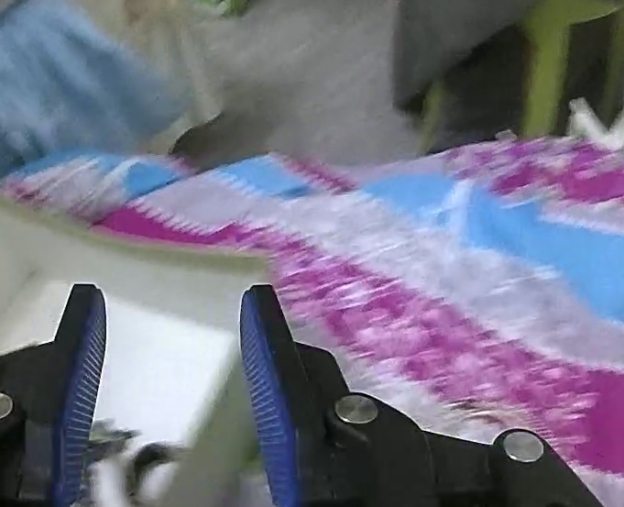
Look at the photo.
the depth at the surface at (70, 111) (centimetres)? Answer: ~55 cm
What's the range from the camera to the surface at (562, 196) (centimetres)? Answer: ~41 cm
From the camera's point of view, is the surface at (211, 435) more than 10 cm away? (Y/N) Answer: Y
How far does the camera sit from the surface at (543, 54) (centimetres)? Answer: ~65 cm
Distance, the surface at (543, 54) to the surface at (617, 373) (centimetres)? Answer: ~47 cm
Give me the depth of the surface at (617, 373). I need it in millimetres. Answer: ~316 mm
